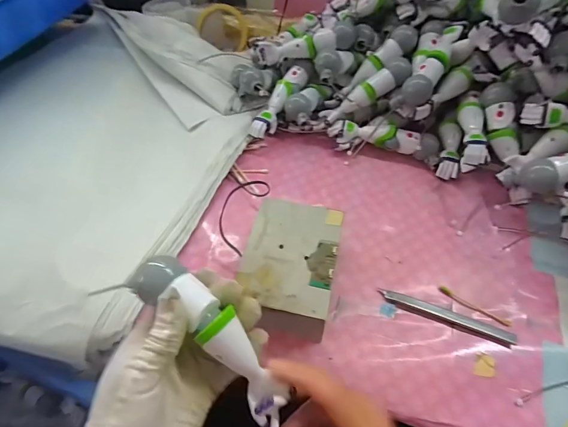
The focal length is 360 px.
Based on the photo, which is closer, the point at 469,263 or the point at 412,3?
the point at 469,263

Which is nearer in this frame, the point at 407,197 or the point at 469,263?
the point at 469,263

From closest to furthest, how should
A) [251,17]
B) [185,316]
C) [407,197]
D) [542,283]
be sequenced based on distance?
[185,316] → [542,283] → [407,197] → [251,17]

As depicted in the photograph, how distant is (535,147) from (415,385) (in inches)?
12.28

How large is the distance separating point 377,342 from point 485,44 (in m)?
0.375

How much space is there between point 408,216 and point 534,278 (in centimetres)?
14.7

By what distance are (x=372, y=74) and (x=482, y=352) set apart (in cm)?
37.2

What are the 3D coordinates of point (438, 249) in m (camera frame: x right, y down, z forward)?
(0.179, 0.041, 0.412)

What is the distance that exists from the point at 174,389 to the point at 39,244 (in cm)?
32.6

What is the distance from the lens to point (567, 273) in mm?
390

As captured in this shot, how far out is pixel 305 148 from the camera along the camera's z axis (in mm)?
519

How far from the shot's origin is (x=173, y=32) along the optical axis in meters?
0.605

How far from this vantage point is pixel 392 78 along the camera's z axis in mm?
484

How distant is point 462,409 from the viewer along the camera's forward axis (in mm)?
319

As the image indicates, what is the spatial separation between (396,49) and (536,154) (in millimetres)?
222

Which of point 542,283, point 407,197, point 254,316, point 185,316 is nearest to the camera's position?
point 185,316

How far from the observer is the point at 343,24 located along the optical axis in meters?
0.501

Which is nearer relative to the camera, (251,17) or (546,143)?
(546,143)

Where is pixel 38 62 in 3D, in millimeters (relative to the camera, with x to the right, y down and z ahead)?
(-496, -304, 720)

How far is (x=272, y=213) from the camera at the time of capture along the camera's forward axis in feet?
1.264

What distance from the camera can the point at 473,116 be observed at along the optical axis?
454 millimetres

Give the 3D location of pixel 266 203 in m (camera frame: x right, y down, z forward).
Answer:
(-0.019, -0.011, 0.398)
